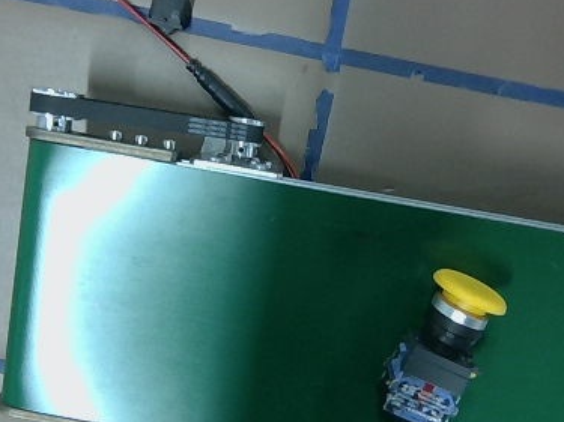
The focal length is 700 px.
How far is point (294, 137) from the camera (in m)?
0.429
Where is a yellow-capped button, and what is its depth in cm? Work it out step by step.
Location: (463, 290)
Endpoints: (433, 277), (505, 313)
Span in pixels = sqrt((505 - 433)**2 + (313 - 277)**2) = 80 px
Physical span ~ 3.9 cm
Distance from the camera = focal length * physical span / span in pixels = 700 * 3.9 / 80 = 34.1 cm
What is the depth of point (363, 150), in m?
0.429
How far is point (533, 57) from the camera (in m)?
0.417
